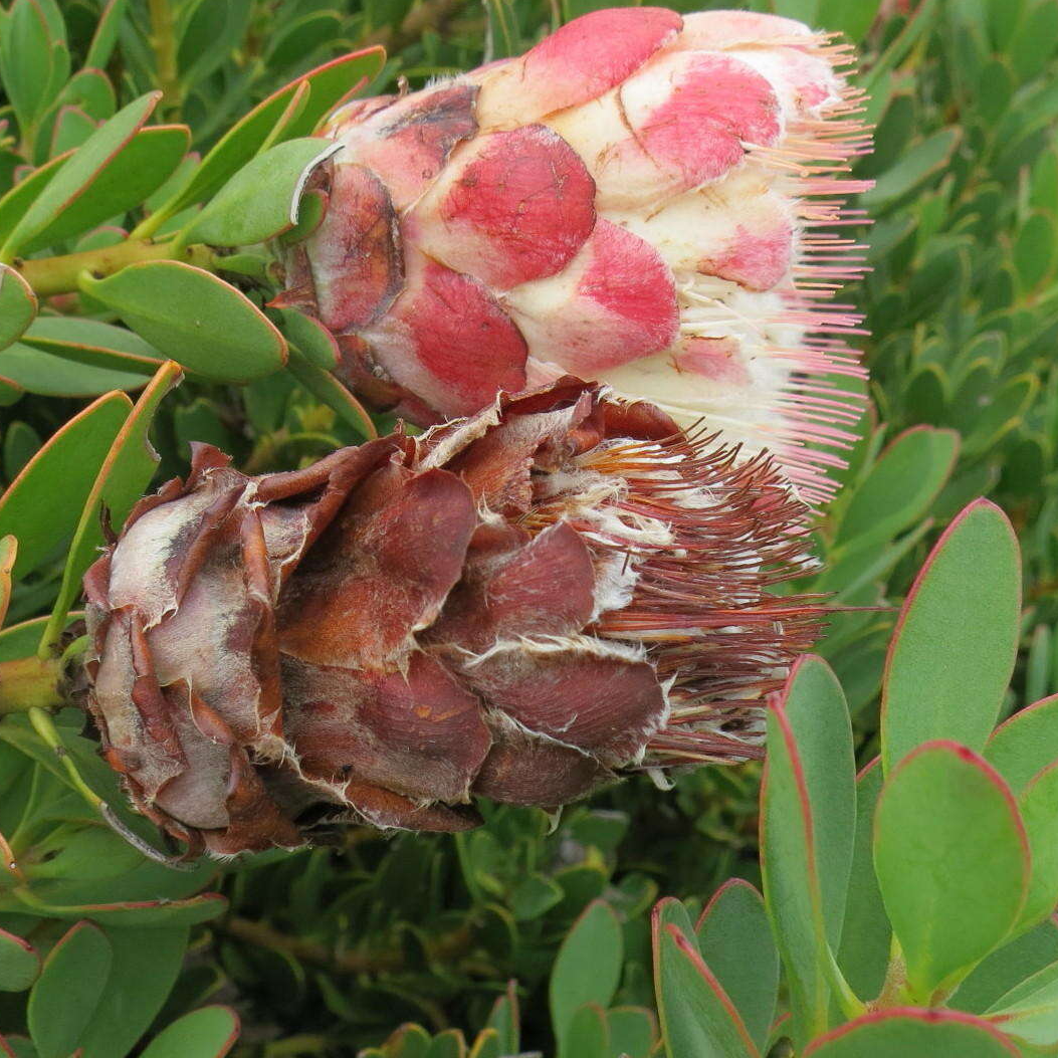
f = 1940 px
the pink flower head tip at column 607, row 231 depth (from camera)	26cm.
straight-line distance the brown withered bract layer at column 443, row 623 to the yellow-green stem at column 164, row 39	17cm.
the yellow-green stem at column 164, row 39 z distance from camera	35cm.
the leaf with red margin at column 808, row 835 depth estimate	20cm.
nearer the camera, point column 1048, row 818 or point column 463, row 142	Point column 1048, row 818.
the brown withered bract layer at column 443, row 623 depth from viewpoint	22cm.
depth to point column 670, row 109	26cm.
